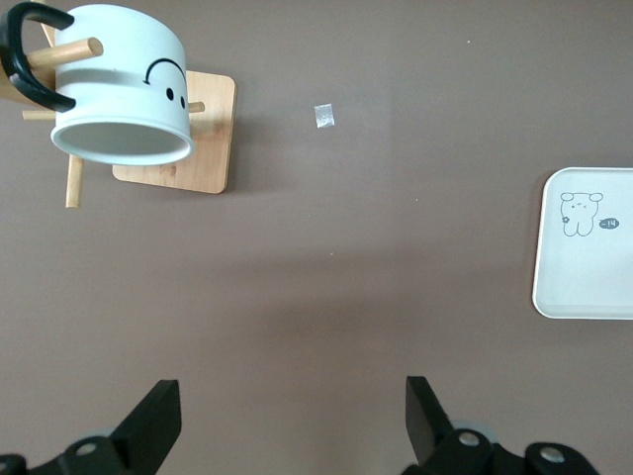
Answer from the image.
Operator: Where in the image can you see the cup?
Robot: (123, 85)
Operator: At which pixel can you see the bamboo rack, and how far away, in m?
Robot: (213, 148), 0.526 metres
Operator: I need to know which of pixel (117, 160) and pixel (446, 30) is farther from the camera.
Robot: Pixel (446, 30)
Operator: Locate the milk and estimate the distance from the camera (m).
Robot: No milk in this image
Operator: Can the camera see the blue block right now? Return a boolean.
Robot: False
